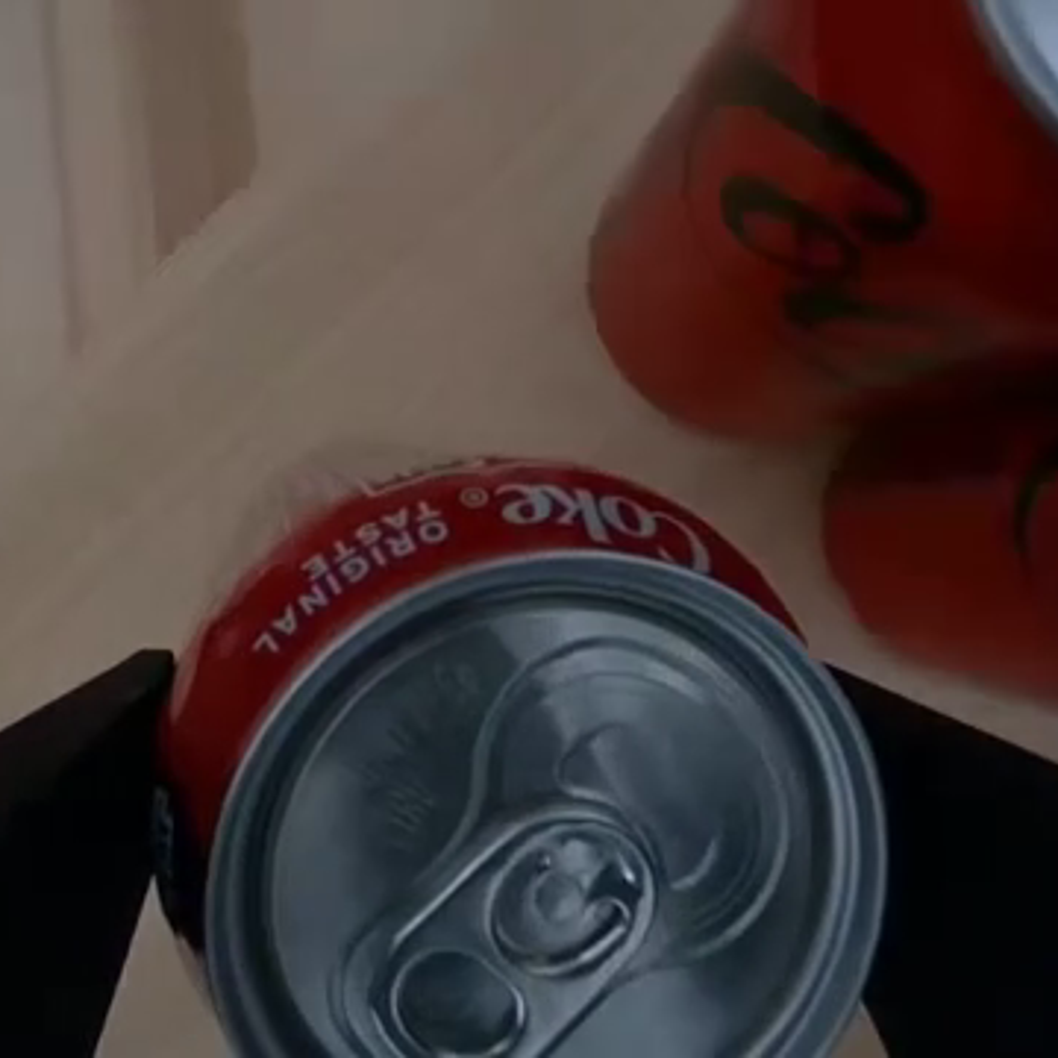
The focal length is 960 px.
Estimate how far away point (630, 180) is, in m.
0.172
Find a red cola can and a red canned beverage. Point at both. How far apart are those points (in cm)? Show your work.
Red cola can: pixel (962, 192), depth ≈ 8.7 cm
Red canned beverage: pixel (518, 806), depth ≈ 7.3 cm
Gap in the image plane ≈ 6.8 cm
Depth gap = 8.7 − 7.3 = 1.4 cm
Distance = √(gap in the image plane² + depth gap²) = √(6.8² + 1.4²) = 6.9 cm
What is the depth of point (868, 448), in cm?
18.3
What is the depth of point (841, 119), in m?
0.092
